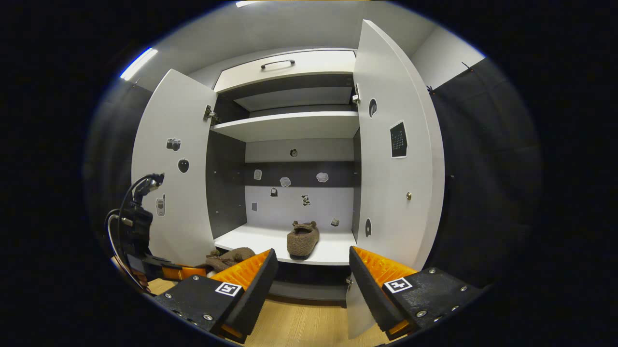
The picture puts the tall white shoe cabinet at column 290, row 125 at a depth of 51.3 centimeters.
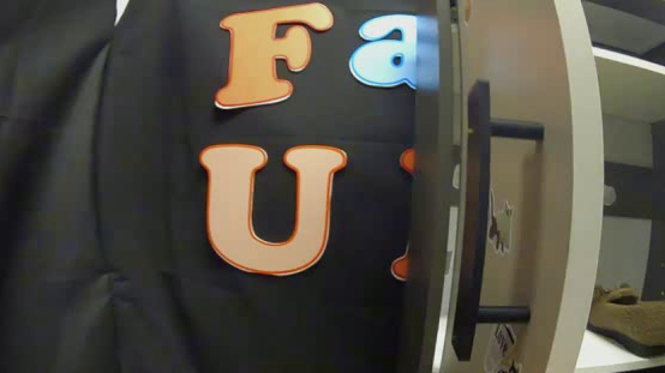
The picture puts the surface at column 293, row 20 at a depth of 91.0 centimeters.
